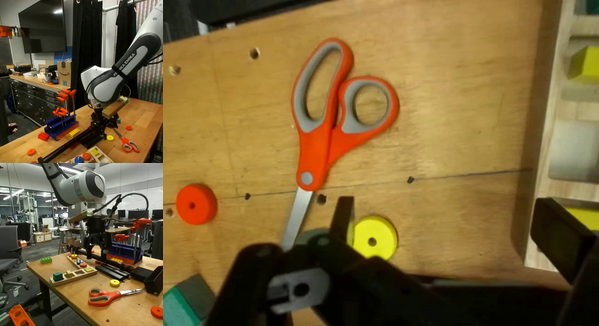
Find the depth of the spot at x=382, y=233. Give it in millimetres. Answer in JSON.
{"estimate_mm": 255}
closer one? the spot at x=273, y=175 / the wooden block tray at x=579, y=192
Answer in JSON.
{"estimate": "wooden block tray at x=579, y=192"}
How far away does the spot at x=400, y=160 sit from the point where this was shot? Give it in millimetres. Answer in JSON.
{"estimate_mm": 256}
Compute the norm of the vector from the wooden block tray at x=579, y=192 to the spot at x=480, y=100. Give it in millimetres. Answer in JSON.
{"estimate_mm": 88}
